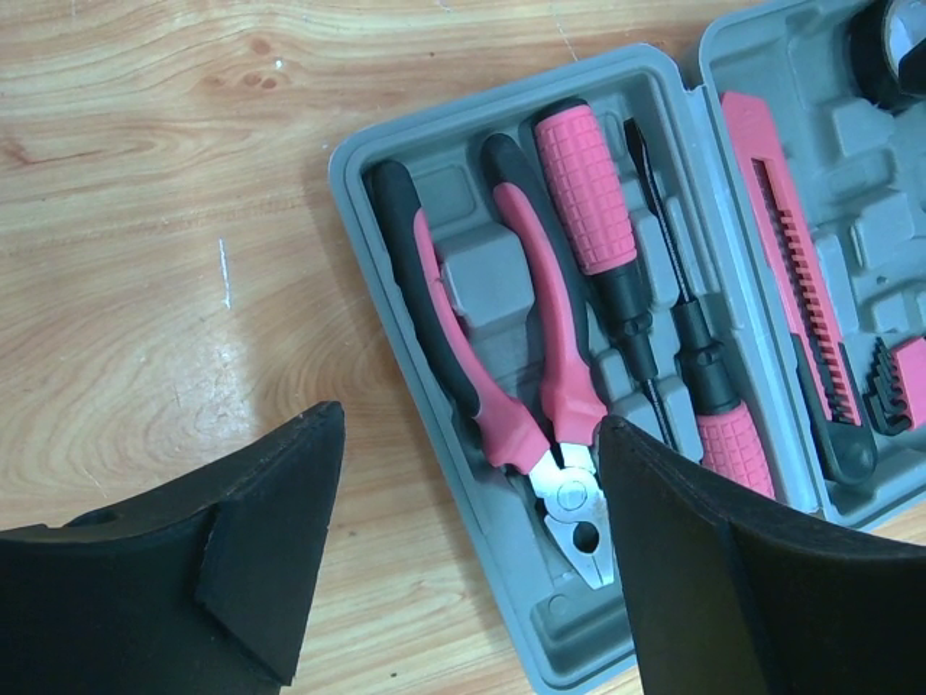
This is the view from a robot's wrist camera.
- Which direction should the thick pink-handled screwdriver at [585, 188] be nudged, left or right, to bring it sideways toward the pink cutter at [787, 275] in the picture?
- right
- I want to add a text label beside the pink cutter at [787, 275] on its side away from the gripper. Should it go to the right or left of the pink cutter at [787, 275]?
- right
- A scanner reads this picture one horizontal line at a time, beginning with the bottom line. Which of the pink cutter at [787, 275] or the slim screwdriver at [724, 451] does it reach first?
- the slim screwdriver
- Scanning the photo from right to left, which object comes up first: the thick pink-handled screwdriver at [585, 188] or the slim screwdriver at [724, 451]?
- the slim screwdriver
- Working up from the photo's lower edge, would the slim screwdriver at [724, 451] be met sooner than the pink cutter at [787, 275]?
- yes
